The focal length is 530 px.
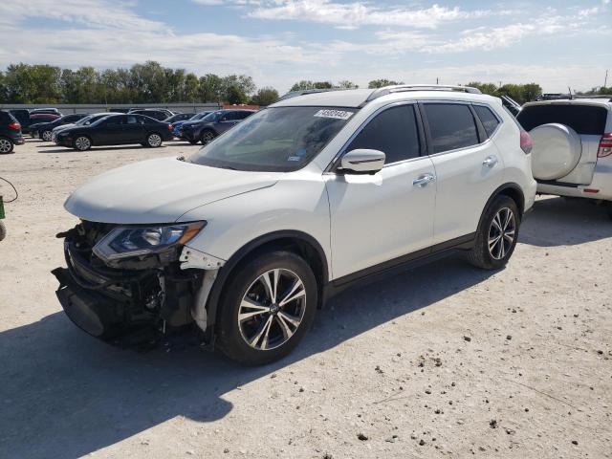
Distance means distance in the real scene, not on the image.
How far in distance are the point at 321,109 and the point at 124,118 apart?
19.4 m

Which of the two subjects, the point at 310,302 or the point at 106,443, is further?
the point at 310,302

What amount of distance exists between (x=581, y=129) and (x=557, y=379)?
5.54m

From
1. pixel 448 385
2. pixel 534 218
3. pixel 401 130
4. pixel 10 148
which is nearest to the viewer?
pixel 448 385

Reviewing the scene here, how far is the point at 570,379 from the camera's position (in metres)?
3.54

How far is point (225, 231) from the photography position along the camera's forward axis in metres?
3.24

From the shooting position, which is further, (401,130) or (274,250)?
(401,130)

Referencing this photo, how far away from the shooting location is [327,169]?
12.6 ft

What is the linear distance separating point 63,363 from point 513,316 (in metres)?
3.60

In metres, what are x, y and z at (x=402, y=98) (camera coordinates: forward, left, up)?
(4.54, -0.83, 1.13)

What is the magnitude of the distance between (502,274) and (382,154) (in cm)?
253

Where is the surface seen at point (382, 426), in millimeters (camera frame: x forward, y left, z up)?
(3029, -438, -1132)

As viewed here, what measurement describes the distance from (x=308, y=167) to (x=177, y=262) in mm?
1190

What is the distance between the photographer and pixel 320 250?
378cm

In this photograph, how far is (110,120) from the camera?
21422 mm

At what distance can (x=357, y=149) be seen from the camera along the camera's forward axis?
3982 millimetres

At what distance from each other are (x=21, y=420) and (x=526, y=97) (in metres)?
53.6

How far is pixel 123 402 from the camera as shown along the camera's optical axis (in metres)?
3.26

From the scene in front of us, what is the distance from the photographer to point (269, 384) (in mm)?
3459

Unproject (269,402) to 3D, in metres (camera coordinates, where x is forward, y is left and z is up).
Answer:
(3.27, 0.23, -1.07)

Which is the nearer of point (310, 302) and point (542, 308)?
point (310, 302)

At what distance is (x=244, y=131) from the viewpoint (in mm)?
4777

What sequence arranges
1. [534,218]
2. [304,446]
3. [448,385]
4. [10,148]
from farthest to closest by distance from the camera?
1. [10,148]
2. [534,218]
3. [448,385]
4. [304,446]
